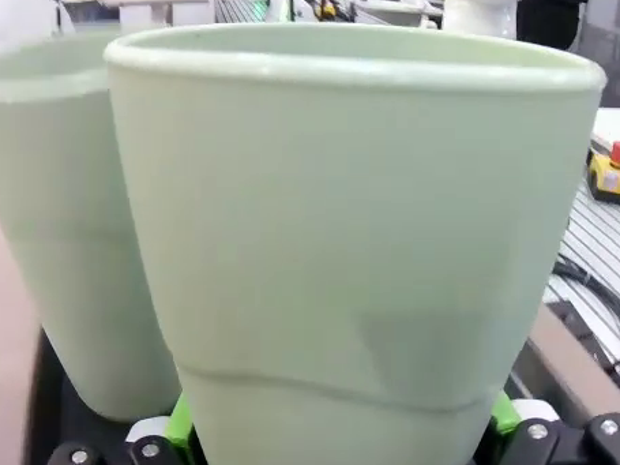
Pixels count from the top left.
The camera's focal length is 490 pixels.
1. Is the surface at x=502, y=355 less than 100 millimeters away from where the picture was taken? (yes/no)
Yes
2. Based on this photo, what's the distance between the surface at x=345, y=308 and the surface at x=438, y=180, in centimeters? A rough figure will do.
It's about 2 centimeters.
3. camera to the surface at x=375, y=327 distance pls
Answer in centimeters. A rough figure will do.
7 centimeters or so.
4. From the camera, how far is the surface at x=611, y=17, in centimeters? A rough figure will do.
Roughly 237 centimeters.
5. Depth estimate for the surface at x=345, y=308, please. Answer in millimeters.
Depth: 64 millimeters.
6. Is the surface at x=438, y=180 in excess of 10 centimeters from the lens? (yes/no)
No
